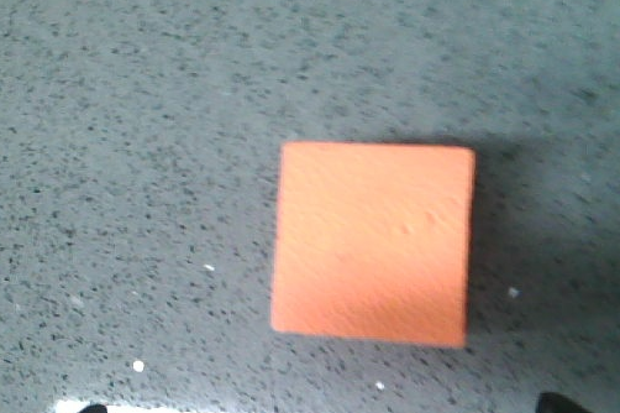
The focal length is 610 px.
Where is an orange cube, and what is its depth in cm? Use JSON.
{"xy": [372, 240], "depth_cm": 19.1}
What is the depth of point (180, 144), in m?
0.267
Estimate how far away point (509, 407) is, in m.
0.240
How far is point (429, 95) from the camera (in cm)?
25.1
